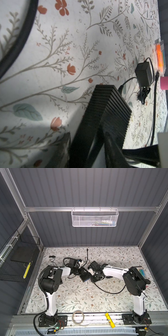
(1) how to center the jaws on the black power adapter located at (x=143, y=74)? left or right, up or down, how much
Solution: Right 5.4 in and up 0.2 in
(2) What translation, sideways and vertical only, points the jaws at the switch located at (x=110, y=104)?
Solution: Right 1.1 in and up 0.7 in
(3) Along the gripper's axis, how far is the black power adapter located at (x=143, y=74) ahead of the jaws?
Solution: Roughly 5.9 in
